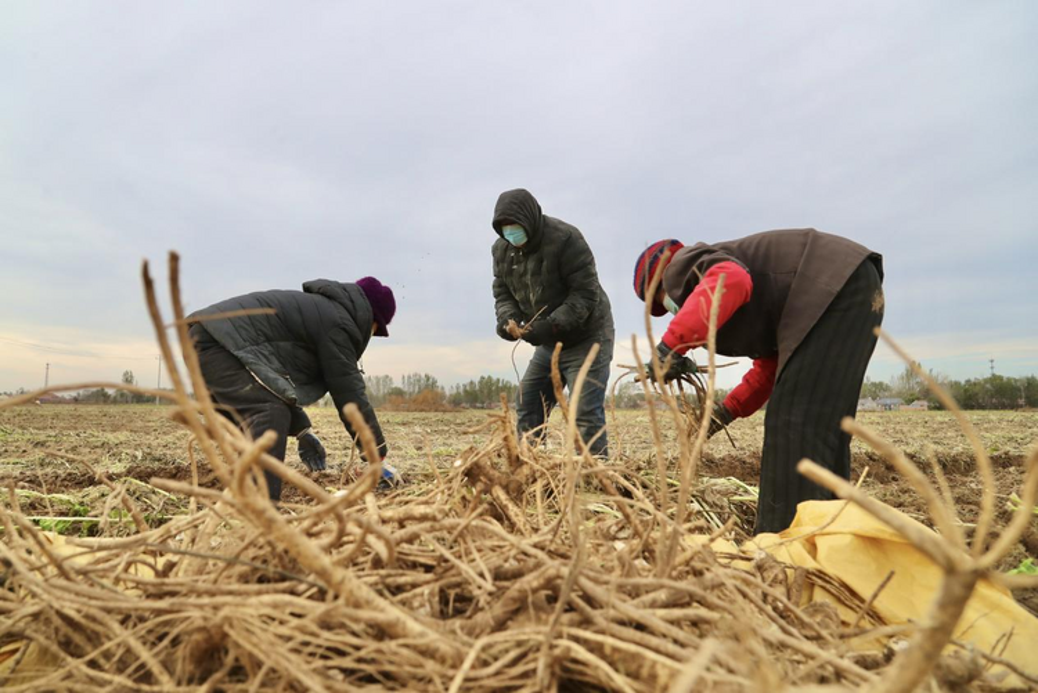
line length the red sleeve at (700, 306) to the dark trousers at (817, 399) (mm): 511
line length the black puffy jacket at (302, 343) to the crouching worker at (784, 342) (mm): 2030
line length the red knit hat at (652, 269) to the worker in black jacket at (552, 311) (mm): 1124
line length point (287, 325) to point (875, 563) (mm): 2427
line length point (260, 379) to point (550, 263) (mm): 1533
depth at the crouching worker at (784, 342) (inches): 84.0
